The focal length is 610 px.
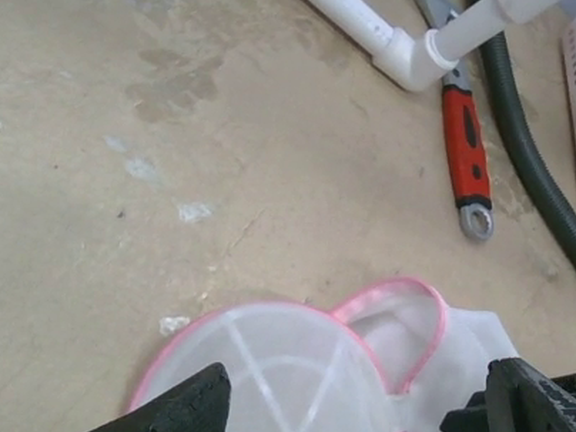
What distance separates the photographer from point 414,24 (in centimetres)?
52.6

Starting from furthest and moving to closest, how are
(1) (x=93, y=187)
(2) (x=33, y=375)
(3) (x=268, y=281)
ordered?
(3) (x=268, y=281) > (1) (x=93, y=187) > (2) (x=33, y=375)

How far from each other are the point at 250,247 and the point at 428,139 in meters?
0.193

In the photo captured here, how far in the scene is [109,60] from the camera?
372mm

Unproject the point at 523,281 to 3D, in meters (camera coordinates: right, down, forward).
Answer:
(0.200, 0.055, 0.494)

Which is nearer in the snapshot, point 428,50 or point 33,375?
point 33,375

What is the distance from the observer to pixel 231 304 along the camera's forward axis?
356mm

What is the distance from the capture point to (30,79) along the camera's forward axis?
34.7 centimetres

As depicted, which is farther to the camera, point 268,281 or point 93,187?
point 268,281

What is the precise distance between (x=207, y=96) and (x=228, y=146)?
33 mm

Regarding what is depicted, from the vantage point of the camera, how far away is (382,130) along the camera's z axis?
466mm

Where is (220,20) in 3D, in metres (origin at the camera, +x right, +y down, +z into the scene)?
(-0.041, -0.125, 0.422)

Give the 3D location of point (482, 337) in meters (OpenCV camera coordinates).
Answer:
(0.128, 0.080, 0.386)

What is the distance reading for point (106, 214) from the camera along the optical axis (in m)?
0.340

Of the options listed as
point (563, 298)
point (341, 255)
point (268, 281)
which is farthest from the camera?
point (563, 298)

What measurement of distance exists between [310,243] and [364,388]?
102 millimetres

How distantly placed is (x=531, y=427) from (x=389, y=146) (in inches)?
14.29

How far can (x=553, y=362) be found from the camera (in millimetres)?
479

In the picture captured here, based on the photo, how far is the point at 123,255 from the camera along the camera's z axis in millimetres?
337

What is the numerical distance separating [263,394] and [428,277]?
0.177 metres

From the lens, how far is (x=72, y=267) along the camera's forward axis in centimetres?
32.3

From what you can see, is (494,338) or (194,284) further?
(494,338)

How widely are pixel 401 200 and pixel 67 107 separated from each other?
0.738ft
